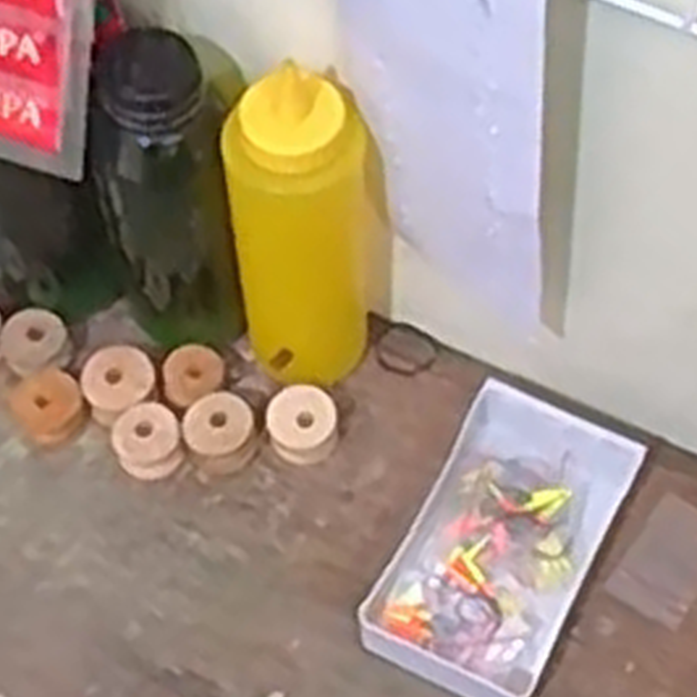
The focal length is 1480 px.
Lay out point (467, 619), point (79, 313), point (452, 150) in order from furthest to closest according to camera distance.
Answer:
point (79, 313), point (467, 619), point (452, 150)

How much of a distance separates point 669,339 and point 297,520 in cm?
19.7

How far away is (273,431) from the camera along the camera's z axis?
2.344ft

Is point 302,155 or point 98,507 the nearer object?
point 302,155

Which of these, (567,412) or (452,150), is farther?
(567,412)

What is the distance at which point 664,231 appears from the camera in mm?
604

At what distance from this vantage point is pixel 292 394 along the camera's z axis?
0.715m

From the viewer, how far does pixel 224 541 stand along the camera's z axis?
2.322ft

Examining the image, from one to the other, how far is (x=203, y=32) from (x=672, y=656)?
35.2 cm

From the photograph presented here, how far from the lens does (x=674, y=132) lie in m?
0.552

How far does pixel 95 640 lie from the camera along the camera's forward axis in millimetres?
686

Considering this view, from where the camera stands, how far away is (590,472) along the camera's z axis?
70.3cm

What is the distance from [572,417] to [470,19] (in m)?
0.262

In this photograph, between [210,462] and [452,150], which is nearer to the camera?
[452,150]

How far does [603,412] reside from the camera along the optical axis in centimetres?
72.5

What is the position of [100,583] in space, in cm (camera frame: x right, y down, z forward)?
(-11.6, 11.0, 70.2)

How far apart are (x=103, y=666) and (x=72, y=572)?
5.1 centimetres

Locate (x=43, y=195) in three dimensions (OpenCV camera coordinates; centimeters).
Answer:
(-15.2, -7.7, 74.9)

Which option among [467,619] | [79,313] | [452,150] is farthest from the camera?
[79,313]

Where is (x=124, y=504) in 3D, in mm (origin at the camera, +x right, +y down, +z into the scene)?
(-108, 75, 717)

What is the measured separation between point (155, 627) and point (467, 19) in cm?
32.9

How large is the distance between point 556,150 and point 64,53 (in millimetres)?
199

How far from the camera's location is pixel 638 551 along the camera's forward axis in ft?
2.291
